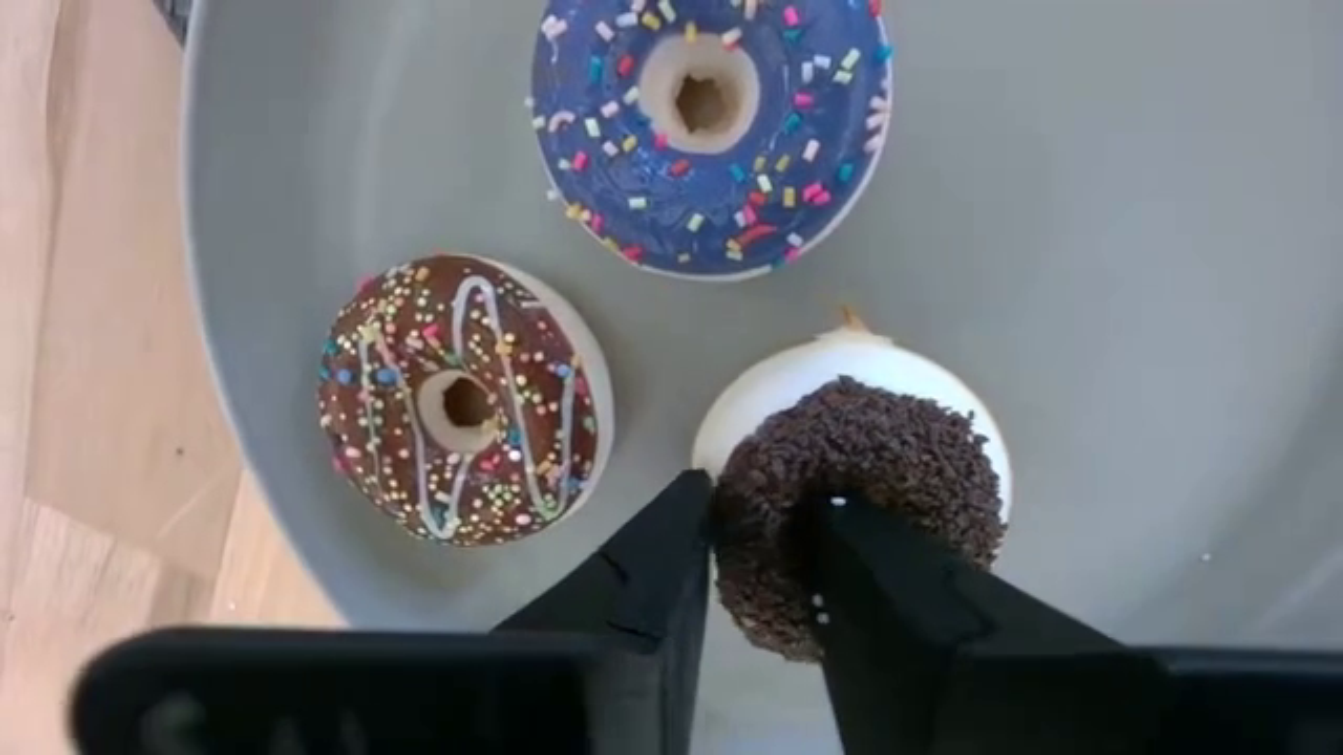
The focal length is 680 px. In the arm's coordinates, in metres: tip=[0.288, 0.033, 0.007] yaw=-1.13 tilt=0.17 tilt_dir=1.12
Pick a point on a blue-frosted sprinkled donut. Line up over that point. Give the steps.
Blue-frosted sprinkled donut: pixel (710, 126)
Where the gripper would land: (740, 503)
Gap right in the image: about -0.004 m
Gap up in the image: about 0.056 m
Image right, in the arm's axes = (cos(yaw), sin(yaw)) = (cos(-1.13), sin(-1.13)) = (0.427, -0.904)
Image up, in the arm's axes = (-sin(yaw), cos(yaw)) = (0.904, 0.427)
Move = gap right * image right + gap up * image up = -0.004 * (0.427, -0.904) + 0.056 * (0.904, 0.427) = (0.049, 0.028) m
New position = tip + move = (0.288, 0.033) + (0.049, 0.028) = (0.337, 0.061) m
Length of the move = sqrt(0.049^2 + 0.028^2) = 0.056 m
Lined up before moving (within 0.02 m)? 0.056 >= 0.02, so no
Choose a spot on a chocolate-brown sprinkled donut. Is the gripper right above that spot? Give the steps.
Chocolate-brown sprinkled donut: pixel (464, 399)
Where the gripper would land: (740, 503)
Gap right in the image: about -0.043 m
Gap up in the image: about 0.017 m
Image right, in the arm's axes = (cos(yaw), sin(yaw)) = (cos(-1.13), sin(-1.13)) = (0.427, -0.904)
Image up, in the arm's axes = (-sin(yaw), cos(yaw)) = (0.904, 0.427)
Move = gap right * image right + gap up * image up = -0.043 * (0.427, -0.904) + 0.017 * (0.904, 0.427) = (-0.003, 0.046) m
New position = tip + move = (0.288, 0.033) + (-0.003, 0.046) = (0.285, 0.079) m
Length of the move = sqrt((-0.003)^2 + 0.046^2) = 0.046 m
Lined up (within 0.02 m)? 0.046 >= 0.02, so no
